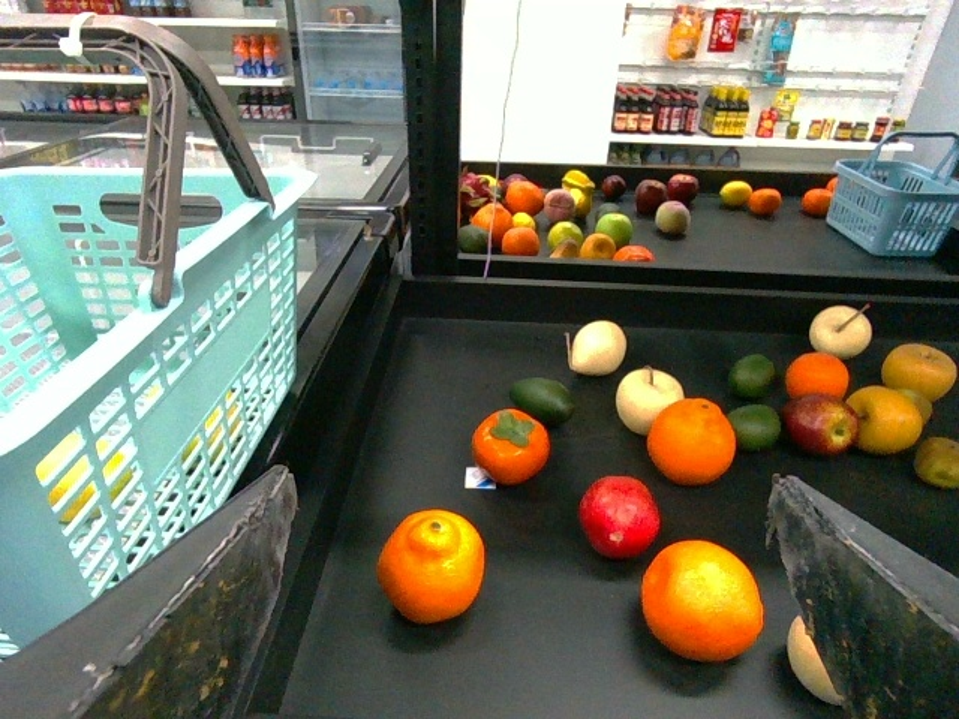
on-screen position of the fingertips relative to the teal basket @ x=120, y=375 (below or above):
below
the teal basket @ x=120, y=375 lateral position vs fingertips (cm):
left: 16.0
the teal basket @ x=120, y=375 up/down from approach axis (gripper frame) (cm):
down: 6.0
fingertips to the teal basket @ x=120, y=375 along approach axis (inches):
5.5
